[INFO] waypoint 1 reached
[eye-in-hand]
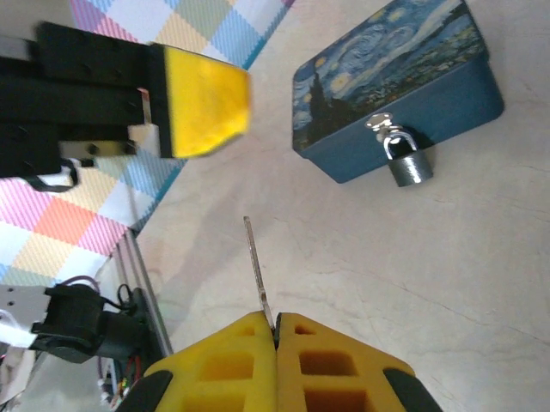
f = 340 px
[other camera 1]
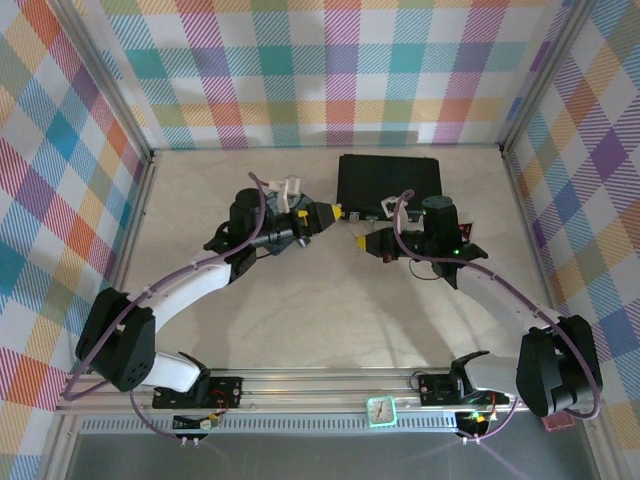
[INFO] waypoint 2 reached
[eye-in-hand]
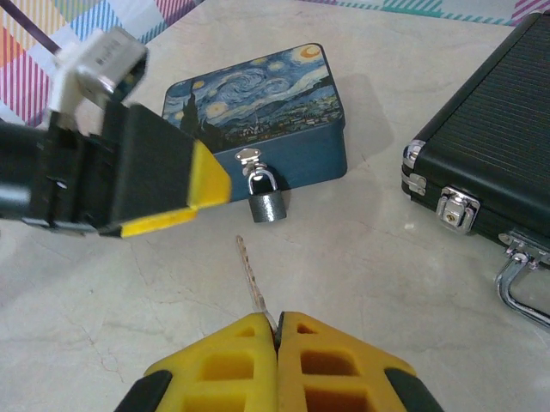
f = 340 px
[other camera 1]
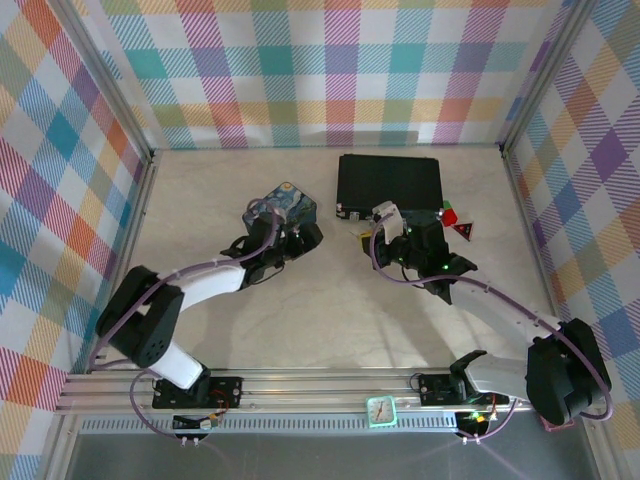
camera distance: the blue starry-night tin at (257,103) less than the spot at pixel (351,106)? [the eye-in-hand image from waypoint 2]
yes

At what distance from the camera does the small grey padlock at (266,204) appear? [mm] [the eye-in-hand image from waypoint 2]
310 mm

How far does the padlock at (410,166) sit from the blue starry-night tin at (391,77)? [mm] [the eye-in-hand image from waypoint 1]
76 mm

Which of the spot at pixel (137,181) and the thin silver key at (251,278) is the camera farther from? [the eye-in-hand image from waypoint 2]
the thin silver key at (251,278)

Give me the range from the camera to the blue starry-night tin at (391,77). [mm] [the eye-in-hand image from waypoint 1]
280 mm

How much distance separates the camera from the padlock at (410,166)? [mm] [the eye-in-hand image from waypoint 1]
292 mm

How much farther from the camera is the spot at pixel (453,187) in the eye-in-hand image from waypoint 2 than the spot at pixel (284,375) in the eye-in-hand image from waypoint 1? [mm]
177 mm

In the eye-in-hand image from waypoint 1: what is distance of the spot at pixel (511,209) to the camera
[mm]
244 mm

